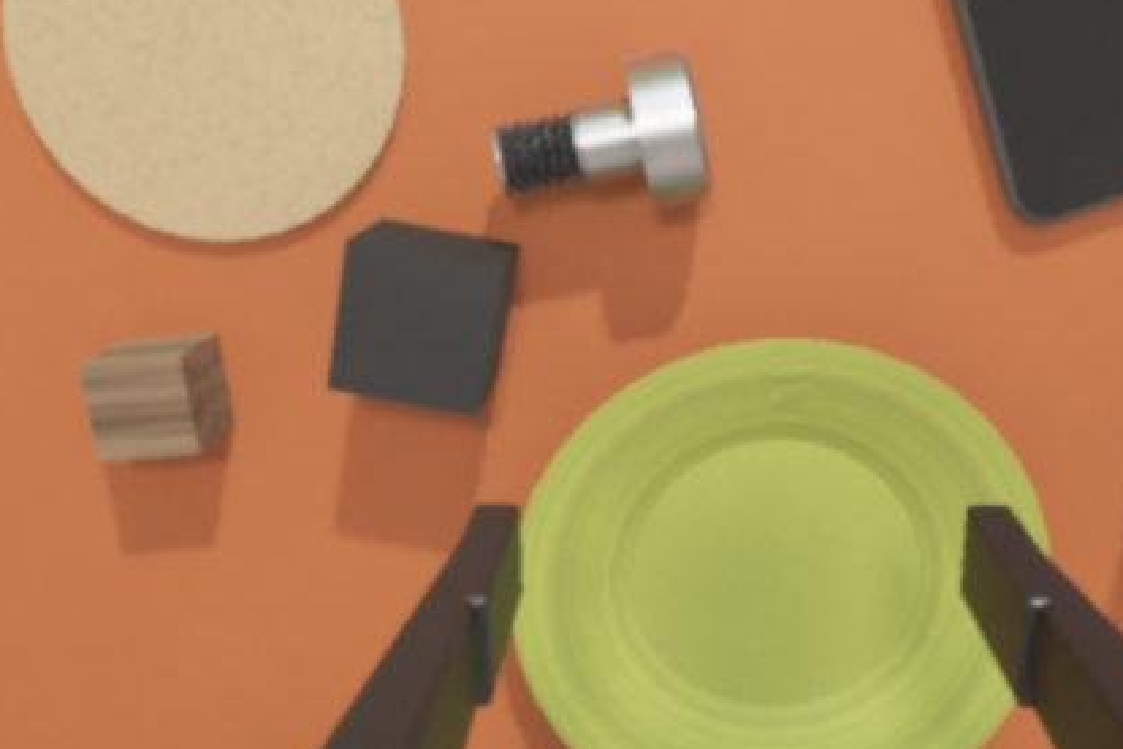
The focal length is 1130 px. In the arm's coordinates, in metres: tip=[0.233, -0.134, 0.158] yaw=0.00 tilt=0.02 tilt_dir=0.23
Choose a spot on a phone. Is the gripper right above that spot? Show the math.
Phone: pixel (1102, 20)
Spot straight below the gripper: (702, 320)
Offset right in the picture ≈ 0.102 m
Offset up in the picture ≈ 0.082 m
Picture right, in the arm's axes = (cos(yaw), sin(yaw)) = (cos(0.00), sin(0.00)) = (1.000, 0.000)
Picture up, in the arm's axes = (-sin(yaw), cos(yaw)) = (0.000, 1.000)
Move = offset right × picture right + offset up × picture up = 0.102 × (1.000, 0.000) + 0.082 × (0.000, 1.000) = (0.102, 0.082) m
Target = tip + move = (0.233, -0.134) + (0.102, 0.082) = (0.335, -0.052) m
Length of the move = √(0.102² + 0.082²) = 0.131 m
Lined up (within 0.02 m)? 0.131 ≥ 0.02, so no
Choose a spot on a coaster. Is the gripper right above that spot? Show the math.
Coaster: pixel (204, 39)
Spot straight below the gripper: (702, 320)
Offset right in the picture ≈ -0.130 m
Offset up in the picture ≈ 0.075 m
Picture right, in the arm's axes = (cos(yaw), sin(yaw)) = (cos(0.00), sin(0.00)) = (1.000, 0.000)
Picture up, in the arm's axes = (-sin(yaw), cos(yaw)) = (0.000, 1.000)
Move = offset right × picture right + offset up × picture up = -0.130 × (1.000, 0.000) + 0.075 × (0.000, 1.000) = (-0.130, 0.075) m
Target = tip + move = (0.233, -0.134) + (-0.130, 0.075) = (0.103, -0.059) m
Length of the move = √((-0.130)² + 0.075²) = 0.150 m
Lined up (within 0.02 m)? 0.150 ≥ 0.02, so no
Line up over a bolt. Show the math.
Bolt: pixel (617, 137)
Spot straight below the gripper: (702, 320)
Offset right in the picture ≈ -0.022 m
Offset up in the picture ≈ 0.053 m
Picture right, in the arm's axes = (cos(yaw), sin(yaw)) = (cos(0.00), sin(0.00)) = (1.000, 0.000)
Picture up, in the arm's axes = (-sin(yaw), cos(yaw)) = (0.000, 1.000)
Move = offset right × picture right + offset up × picture up = -0.022 × (1.000, 0.000) + 0.053 × (0.000, 1.000) = (-0.022, 0.053) m
Target = tip + move = (0.233, -0.134) + (-0.022, 0.053) = (0.211, -0.081) m
Length of the move = √((-0.022)² + 0.053²) = 0.057 m
Lined up before the move (within 0.02 m)? 0.057 ≥ 0.02, so no
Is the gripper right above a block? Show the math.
Block: pixel (421, 316)
Spot straight below the gripper: (702, 320)
Offset right in the picture ≈ -0.070 m
Offset up in the picture ≈ 0.010 m
Picture right, in the arm's axes = (cos(yaw), sin(yaw)) = (cos(0.00), sin(0.00)) = (1.000, 0.000)
Picture up, in the arm's axes = (-sin(yaw), cos(yaw)) = (0.000, 1.000)
Move = offset right × picture right + offset up × picture up = -0.070 × (1.000, 0.000) + 0.010 × (0.000, 1.000) = (-0.070, 0.010) m
Target = tip + move = (0.233, -0.134) + (-0.070, 0.010) = (0.163, -0.124) m
Length of the move = √((-0.070)² + 0.010²) = 0.071 m
Lined up (within 0.02 m)? 0.071 ≥ 0.02, so no
